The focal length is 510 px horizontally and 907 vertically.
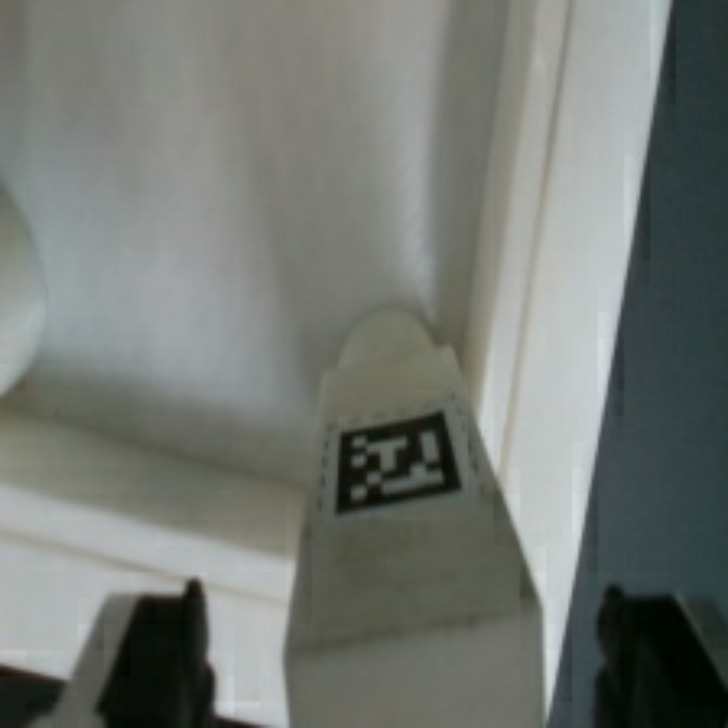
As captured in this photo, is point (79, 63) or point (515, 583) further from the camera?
point (79, 63)

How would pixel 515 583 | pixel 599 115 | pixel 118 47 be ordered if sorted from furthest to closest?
pixel 118 47 → pixel 599 115 → pixel 515 583

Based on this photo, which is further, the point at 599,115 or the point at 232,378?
the point at 232,378

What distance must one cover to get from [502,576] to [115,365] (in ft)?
0.41

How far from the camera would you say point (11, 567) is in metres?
0.13

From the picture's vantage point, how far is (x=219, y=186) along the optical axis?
0.14 m

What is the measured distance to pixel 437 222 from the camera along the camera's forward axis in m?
0.14

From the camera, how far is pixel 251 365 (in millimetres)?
149

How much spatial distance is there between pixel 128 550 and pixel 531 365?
0.340 feet

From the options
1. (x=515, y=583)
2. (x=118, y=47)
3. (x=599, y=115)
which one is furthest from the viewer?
(x=118, y=47)

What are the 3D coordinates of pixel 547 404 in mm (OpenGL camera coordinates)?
(43, -6, -123)

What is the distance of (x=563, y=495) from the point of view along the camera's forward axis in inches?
4.97

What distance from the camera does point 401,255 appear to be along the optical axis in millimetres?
144

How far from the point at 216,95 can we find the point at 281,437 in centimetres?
5.7

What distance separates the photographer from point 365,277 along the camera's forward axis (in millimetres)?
145

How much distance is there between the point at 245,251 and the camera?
144 mm

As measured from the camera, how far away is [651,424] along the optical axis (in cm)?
15.4

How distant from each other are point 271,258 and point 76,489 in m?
0.06

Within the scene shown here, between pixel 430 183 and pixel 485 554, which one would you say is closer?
pixel 485 554

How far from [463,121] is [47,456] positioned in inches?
4.91

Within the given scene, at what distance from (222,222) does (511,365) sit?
81mm

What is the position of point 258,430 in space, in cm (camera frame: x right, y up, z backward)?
(-3.3, -1.2, -15.2)

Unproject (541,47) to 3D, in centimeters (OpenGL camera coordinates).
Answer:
(3.7, 3.8, -11.1)
